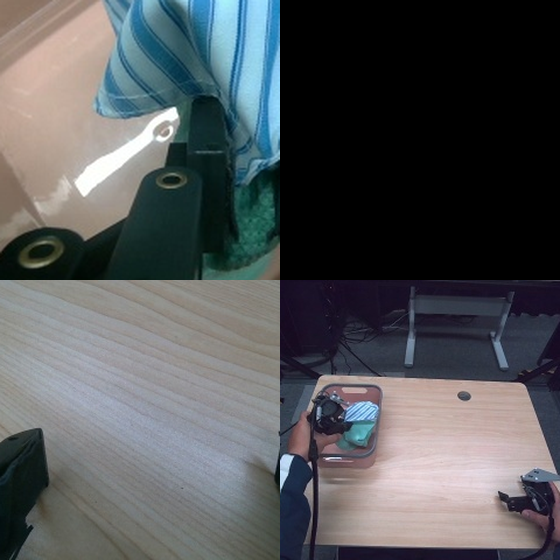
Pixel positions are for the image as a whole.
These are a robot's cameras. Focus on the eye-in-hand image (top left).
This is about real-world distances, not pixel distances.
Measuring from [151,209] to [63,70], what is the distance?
196mm

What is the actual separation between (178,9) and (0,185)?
177mm

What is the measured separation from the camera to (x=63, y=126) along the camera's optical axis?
241 mm

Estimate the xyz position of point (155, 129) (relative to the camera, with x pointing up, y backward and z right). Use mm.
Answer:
(6, -223, 10)

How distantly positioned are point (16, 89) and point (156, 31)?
18.6 centimetres

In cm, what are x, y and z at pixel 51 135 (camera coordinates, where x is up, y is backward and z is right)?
(0.3, -24.2, -5.2)

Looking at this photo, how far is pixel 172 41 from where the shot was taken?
0.090m

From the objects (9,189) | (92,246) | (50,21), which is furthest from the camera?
(50,21)

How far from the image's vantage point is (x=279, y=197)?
87mm

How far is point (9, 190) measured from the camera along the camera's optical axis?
22.9 centimetres

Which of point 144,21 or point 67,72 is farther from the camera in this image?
point 67,72

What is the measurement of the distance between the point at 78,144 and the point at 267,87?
170mm

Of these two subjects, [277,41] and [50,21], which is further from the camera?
[50,21]

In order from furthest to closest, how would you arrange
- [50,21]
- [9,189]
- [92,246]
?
[50,21], [9,189], [92,246]

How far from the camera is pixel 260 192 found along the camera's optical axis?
0.092m

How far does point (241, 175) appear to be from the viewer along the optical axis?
3.50 inches

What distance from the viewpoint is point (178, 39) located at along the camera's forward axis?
0.088 m

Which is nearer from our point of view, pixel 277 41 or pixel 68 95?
pixel 277 41

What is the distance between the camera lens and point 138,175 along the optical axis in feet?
0.723

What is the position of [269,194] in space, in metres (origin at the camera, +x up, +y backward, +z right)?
(-0.014, -0.091, 0.033)

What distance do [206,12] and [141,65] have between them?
28 millimetres

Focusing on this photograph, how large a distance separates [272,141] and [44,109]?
190 mm

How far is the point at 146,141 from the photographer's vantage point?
0.223m
